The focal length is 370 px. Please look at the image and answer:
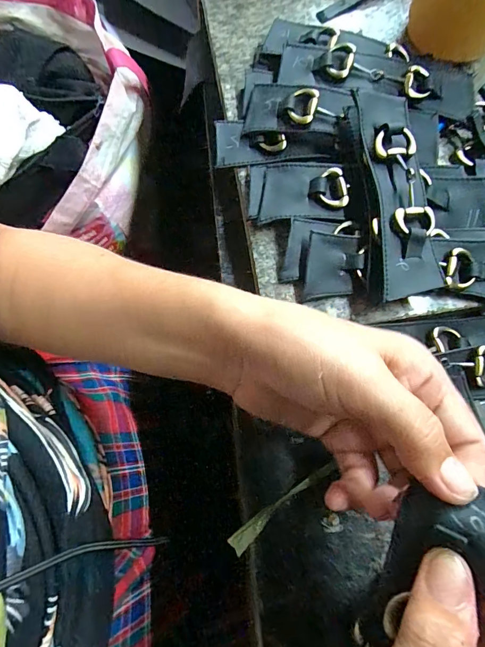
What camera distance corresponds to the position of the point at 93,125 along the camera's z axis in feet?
1.121

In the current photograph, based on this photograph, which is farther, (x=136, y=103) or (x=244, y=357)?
(x=136, y=103)

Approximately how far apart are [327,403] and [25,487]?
0.669 feet

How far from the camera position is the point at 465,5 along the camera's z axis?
252 millimetres

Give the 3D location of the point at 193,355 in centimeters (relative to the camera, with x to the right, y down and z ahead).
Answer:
(-2.5, 1.6, 19.2)

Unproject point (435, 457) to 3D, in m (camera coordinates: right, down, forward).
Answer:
(0.069, 0.048, 0.133)

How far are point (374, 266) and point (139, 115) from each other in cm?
32.4

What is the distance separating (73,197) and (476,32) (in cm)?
34.8

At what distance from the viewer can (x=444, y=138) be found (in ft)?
0.866

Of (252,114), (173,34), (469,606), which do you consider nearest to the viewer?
(469,606)

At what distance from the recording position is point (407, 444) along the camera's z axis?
0.135m

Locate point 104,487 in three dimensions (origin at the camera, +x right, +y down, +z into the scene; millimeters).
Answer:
(-102, 121, 274)

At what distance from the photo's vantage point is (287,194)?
236 millimetres

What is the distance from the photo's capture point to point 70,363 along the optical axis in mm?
346

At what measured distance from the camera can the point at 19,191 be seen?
0.335 metres

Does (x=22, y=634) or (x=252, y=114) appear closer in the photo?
(x=22, y=634)

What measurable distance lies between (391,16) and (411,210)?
0.207 metres

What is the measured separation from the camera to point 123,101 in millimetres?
357

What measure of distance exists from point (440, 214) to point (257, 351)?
6.67 inches

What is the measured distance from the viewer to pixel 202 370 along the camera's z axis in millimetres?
194

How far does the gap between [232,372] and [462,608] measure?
0.119m

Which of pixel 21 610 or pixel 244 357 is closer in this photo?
pixel 244 357

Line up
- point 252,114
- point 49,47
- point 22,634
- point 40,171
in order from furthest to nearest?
point 49,47 → point 40,171 → point 252,114 → point 22,634
